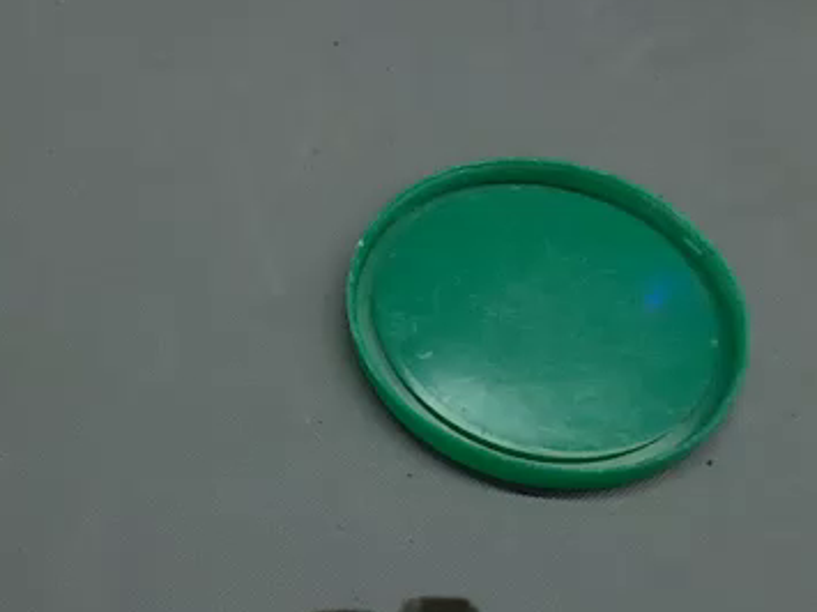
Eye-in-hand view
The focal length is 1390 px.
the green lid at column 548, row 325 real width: 0.084 m
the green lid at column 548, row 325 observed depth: 0.298 m
